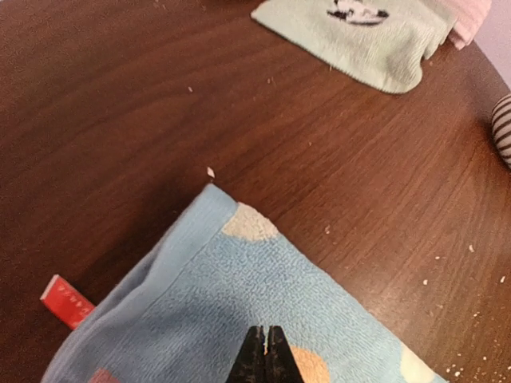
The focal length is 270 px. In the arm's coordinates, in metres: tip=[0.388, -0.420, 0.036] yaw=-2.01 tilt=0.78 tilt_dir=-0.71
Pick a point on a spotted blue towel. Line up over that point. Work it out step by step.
Spotted blue towel: at (222, 274)
Spot straight below the gripper: (250, 328)
Error right in the picture ≈ -0.016 m
Error up in the picture ≈ 0.025 m
Picture right, in the arm's axes = (cos(yaw), sin(yaw)) = (cos(-2.01), sin(-2.01)) = (-0.425, -0.905)
Picture up, in the arm's axes = (-sin(yaw), cos(yaw)) = (0.905, -0.425)
Move = error right · picture right + error up · picture up = -0.016 · (-0.425, -0.905) + 0.025 · (0.905, -0.425) = (0.029, 0.004) m
Target = tip + move = (0.388, -0.420) + (0.029, 0.004) = (0.417, -0.416) m
Length of the move = √(0.029² + 0.004²) = 0.029 m
Lined up to begin with (within 0.02 m)? 0.029 ≥ 0.02, so no
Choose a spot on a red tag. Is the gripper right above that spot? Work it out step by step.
Red tag: at (61, 298)
Spot straight below the gripper: (250, 328)
Error right in the picture ≈ -0.092 m
Error up in the picture ≈ 0.006 m
Picture right, in the arm's axes = (cos(yaw), sin(yaw)) = (cos(-2.01), sin(-2.01)) = (-0.425, -0.905)
Picture up, in the arm's axes = (-sin(yaw), cos(yaw)) = (0.905, -0.425)
Move = error right · picture right + error up · picture up = -0.092 · (-0.425, -0.905) + 0.006 · (0.905, -0.425) = (0.045, 0.081) m
Target = tip + move = (0.388, -0.420) + (0.045, 0.081) = (0.433, -0.339) m
Length of the move = √(0.045² + 0.081²) = 0.093 m
Lined up (within 0.02 m)? 0.093 ≥ 0.02, so no
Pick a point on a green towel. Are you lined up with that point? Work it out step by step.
Green towel: at (377, 41)
Spot straight below the gripper: (250, 328)
Error right in the picture ≈ 0.081 m
Error up in the picture ≈ 0.178 m
Picture right, in the arm's axes = (cos(yaw), sin(yaw)) = (cos(-2.01), sin(-2.01)) = (-0.425, -0.905)
Picture up, in the arm's axes = (-sin(yaw), cos(yaw)) = (0.905, -0.425)
Move = error right · picture right + error up · picture up = 0.081 · (-0.425, -0.905) + 0.178 · (0.905, -0.425) = (0.127, -0.149) m
Target = tip + move = (0.388, -0.420) + (0.127, -0.149) = (0.515, -0.569) m
Length of the move = √(0.127² + (-0.149)²) = 0.196 m
Lined up (within 0.02 m)? 0.196 ≥ 0.02, so no
